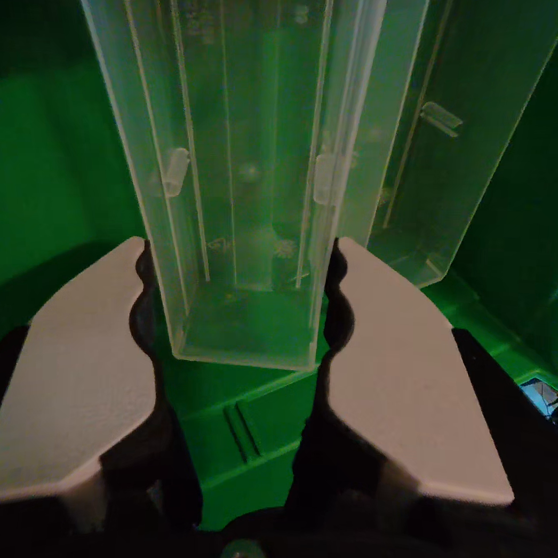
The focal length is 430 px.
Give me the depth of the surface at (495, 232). 20.4 cm
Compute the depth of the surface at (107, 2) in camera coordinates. 8.5 cm
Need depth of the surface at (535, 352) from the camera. 21.0 cm
